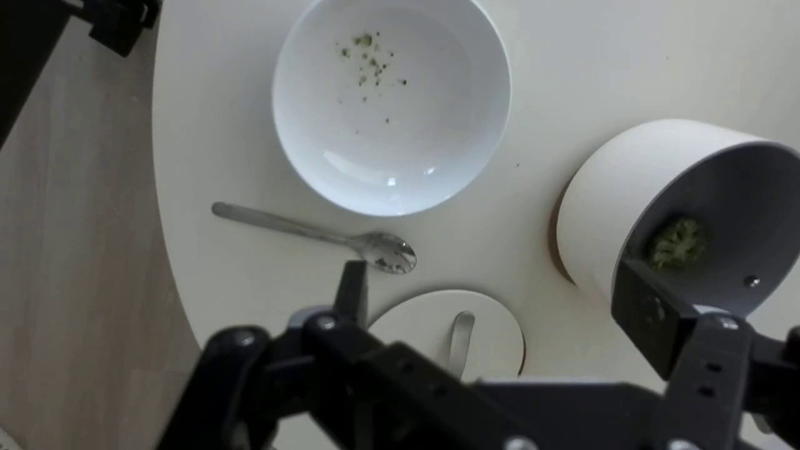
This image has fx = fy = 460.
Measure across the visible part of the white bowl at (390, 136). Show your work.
Actual span ≈ 17.8 cm
Edge pixels: (273, 108), (509, 108)
Span in the image = 509 - 273 = 236 px
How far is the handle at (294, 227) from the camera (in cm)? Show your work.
Actual span ≈ 12.1 cm
Edge pixels: (212, 207), (347, 240)
Span in the image = √((347 - 212)² + (240 - 207)²) = 139 px
Distance = focal length · actual span / span in the image = 460 · 12.1 / 139 = 40.0 cm
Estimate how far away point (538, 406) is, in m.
0.088
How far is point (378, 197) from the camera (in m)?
0.382
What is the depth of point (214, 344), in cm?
10.5
